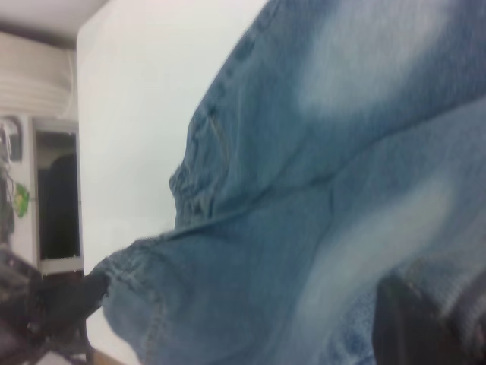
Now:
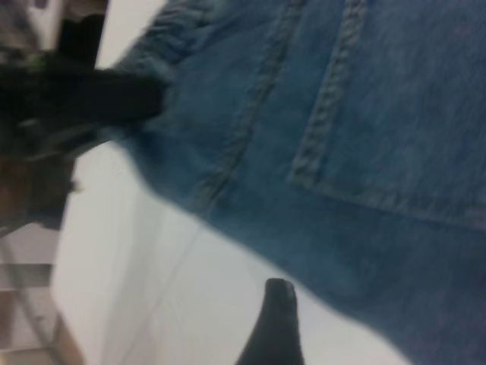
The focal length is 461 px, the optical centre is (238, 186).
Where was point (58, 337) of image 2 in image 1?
out of view
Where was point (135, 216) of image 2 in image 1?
[134, 240]
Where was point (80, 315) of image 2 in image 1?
[115, 337]
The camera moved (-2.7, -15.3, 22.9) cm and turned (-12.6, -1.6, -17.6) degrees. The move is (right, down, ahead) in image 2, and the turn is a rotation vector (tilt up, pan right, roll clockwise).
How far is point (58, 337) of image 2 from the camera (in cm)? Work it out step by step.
Match in image 1: out of view, so can't triangulate
Depth ≈ 307.8 cm
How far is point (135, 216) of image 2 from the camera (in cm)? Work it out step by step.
Match in image 1: (134, 240)
Lens distortion: small
Without the rotation = (134, 240) rotated by (12.6, 1.6, 17.6) degrees = (151, 108)
Shift in y = 108 - 216 = -108 px
Pixels from centre = 108 - 186 = -78 px
Depth = (focal length × move down - pixels from centre × move ahead) / shift = (461 × (-15.3) - (-78) × 22.9) / (-108) = (-7053.3 - (-1786.2)) / (-108) = -5267.1 / (-108) = 48.8 cm
